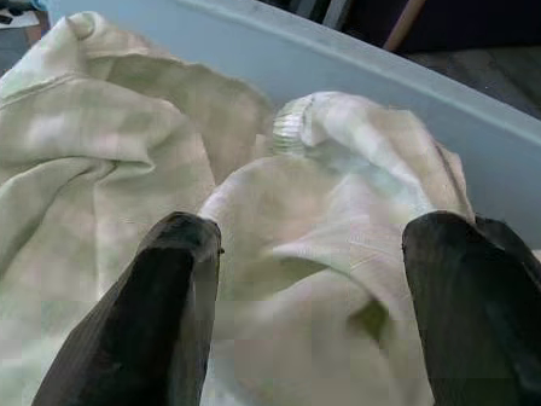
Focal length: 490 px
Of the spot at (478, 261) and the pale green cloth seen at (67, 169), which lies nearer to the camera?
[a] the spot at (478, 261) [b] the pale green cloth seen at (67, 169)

a

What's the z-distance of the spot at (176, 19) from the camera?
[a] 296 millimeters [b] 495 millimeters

a

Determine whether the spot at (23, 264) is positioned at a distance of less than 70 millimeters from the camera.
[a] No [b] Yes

a

